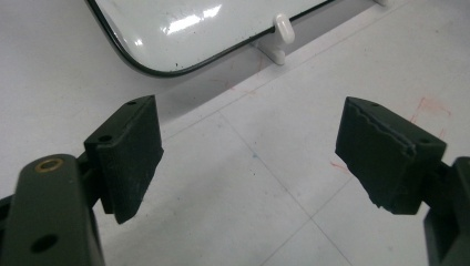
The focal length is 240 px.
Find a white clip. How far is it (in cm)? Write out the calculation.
Pixel: (275, 41)
Edge pixels: (268, 57), (290, 23)
Span in pixels = sqrt((290 - 268)^2 + (57 - 23)^2) = 40 px
Actual span: about 3.2 cm
Distance = focal length * actual span / span in pixels = 240 * 3.2 / 40 = 19.2 cm
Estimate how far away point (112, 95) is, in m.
0.17
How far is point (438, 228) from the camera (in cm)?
6.6
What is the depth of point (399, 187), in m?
0.07
